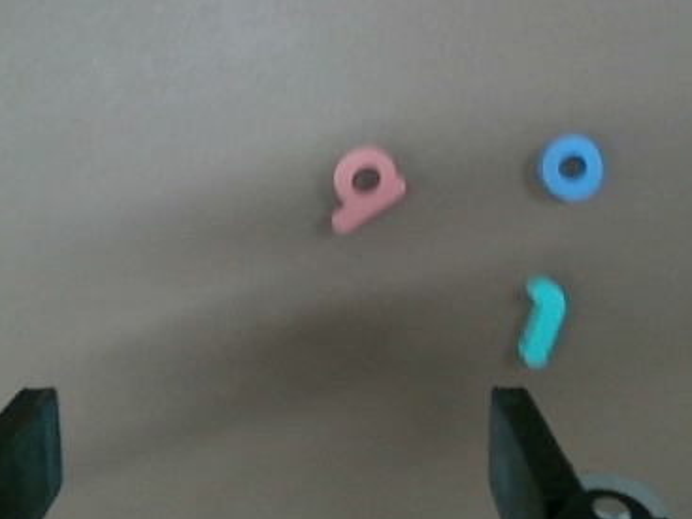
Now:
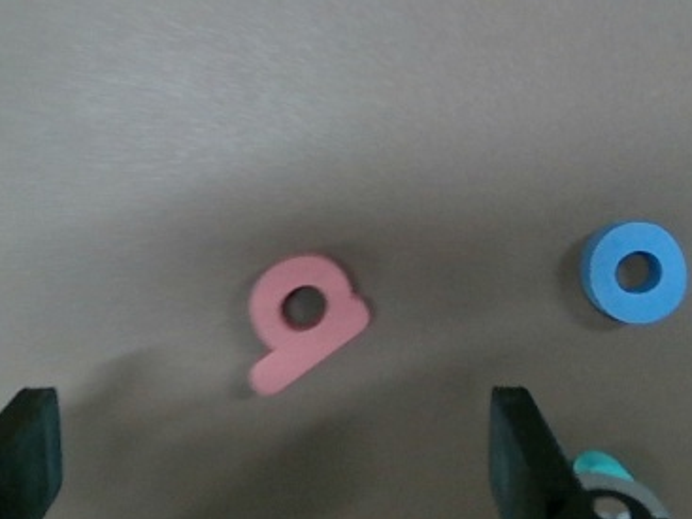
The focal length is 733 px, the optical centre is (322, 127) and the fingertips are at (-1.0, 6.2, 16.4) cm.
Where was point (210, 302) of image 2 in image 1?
[307, 176]
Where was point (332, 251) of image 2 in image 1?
[385, 146]
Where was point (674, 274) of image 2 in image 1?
[594, 170]
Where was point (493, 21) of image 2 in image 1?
[491, 6]
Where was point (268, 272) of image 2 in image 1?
[346, 156]
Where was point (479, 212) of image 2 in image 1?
[476, 127]
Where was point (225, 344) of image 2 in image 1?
[315, 202]
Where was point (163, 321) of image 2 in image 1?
[276, 186]
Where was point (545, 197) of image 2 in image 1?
[517, 119]
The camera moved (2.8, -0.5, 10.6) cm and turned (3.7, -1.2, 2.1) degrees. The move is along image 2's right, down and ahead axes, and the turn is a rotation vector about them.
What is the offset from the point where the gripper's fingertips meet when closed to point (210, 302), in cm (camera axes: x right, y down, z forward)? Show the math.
In image 1: (307, 176)
Lens distortion: small
With the camera's turn undone = (307, 176) rotated by (-3.7, 1.2, -2.1) degrees = (325, 224)
Parallax in x = 325 - 210 = 115 px
Pixels from centre = 325 - 322 = 3 px
Depth = (focal length * move right - pixels from centre * move ahead) / parallax = (733 * 2.8 - 3 * 10.6) / 115 = (2052.4 - 31.8) / 115 = 2020.6 / 115 = 17.6 cm
Right of the camera = (x - centre x) * depth / focal length = (210 - 322) * 17.6 / 733 = -2.7 cm
Down from the camera = (y - centre y) * depth / focal length = (302 - 127) * 17.6 / 733 = 4.2 cm
From the fingertips = (right, down, depth) - fingertips = (-2.7, 4.2, 17.6) - (-1.0, 6.2, 16.4) = (-1.7, -2.0, 1.2) cm
Would the fingertips close on that exact spot? no
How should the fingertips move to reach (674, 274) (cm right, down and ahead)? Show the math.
In image 1: (594, 170)
Lens distortion: small
With the camera's turn undone = (594, 170) rotated by (-3.7, 1.2, -2.1) degrees = (615, 208)
Parallax in y = 208 - 274 = -66 px
Pixels from centre = 208 - 127 = 81 px
Depth = (focal length * move down - pixels from centre * move ahead) / parallax = (733 * (-0.5) - 81 * 10.6) / (-66) = (-366.5 - 858.6) / (-66) = -1225.1 / (-66) = 18.6 cm
Right of the camera = (x - centre x) * depth / focal length = (674 - 322) * 18.6 / 733 = 8.9 cm
Down from the camera = (y - centre y) * depth / focal length = (274 - 127) * 18.6 / 733 = 3.7 cm
From the fingertips = (right, down, depth) - fingertips = (8.9, 3.7, 18.6) - (-1.0, 6.2, 16.4) = (9.9, -2.5, 2.2) cm
Would the fingertips close on that exact spot? no
